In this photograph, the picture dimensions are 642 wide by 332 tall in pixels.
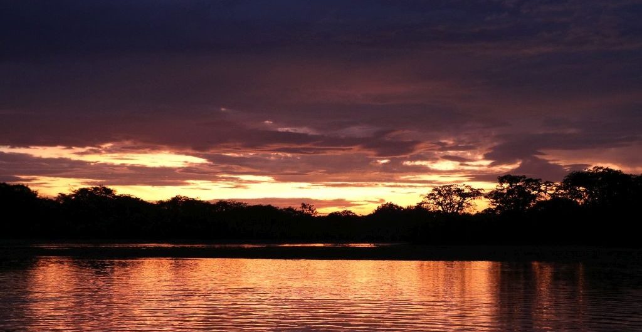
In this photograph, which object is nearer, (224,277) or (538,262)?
(224,277)

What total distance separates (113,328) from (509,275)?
96.1 feet

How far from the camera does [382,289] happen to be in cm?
3497

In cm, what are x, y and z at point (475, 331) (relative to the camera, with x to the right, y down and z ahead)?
(504, 539, 2238)

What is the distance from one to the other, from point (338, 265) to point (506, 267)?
42.7 ft

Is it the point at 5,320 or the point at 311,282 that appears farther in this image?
the point at 311,282

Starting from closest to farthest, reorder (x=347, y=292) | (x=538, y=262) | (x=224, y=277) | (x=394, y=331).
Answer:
1. (x=394, y=331)
2. (x=347, y=292)
3. (x=224, y=277)
4. (x=538, y=262)

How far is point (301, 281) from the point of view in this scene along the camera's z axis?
38.5 meters

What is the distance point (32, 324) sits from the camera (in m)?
22.6

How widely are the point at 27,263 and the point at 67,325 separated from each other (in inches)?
1329

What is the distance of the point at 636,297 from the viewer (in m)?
31.6

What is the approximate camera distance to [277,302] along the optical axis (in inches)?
1145

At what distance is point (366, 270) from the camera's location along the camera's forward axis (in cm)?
4753

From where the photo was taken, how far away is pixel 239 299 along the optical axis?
30.1 meters

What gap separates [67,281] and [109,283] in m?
2.62

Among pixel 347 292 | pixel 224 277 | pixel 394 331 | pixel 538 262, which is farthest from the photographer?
pixel 538 262

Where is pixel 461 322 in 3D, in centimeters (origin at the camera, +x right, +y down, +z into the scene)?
(489, 549, 2397)

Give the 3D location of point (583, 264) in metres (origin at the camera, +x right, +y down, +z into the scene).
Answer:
(22.30, 8.34, 58.31)

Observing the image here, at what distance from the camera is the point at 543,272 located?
47.5 metres

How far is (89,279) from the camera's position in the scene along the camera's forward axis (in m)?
39.3

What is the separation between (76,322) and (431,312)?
42.7 ft

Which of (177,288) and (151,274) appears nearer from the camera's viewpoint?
(177,288)

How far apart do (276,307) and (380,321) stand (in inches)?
199
